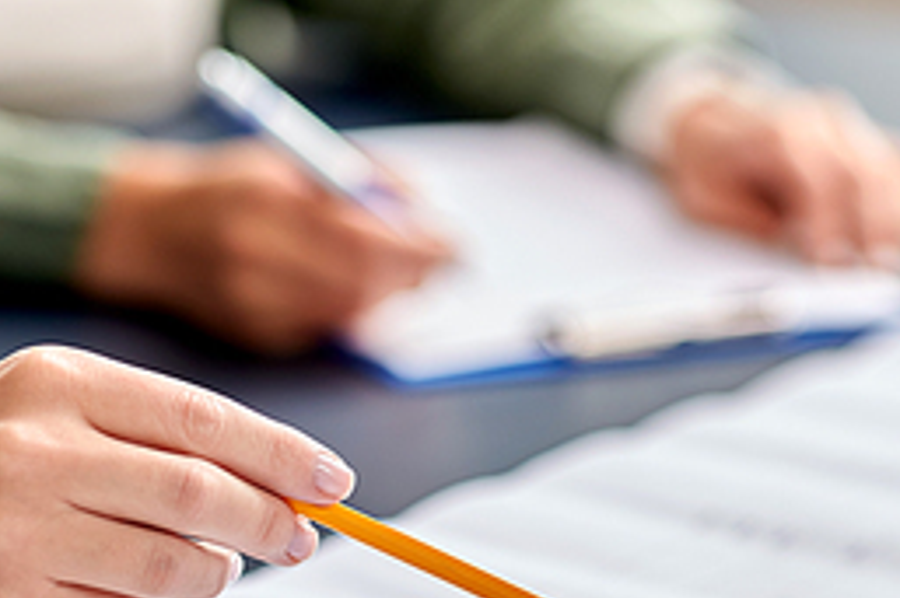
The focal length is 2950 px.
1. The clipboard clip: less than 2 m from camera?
Yep
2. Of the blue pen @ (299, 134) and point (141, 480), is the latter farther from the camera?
Nope
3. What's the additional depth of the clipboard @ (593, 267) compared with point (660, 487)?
0.239 m
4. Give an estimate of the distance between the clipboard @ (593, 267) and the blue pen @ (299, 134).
0.136 m
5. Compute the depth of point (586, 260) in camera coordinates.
1.227 m
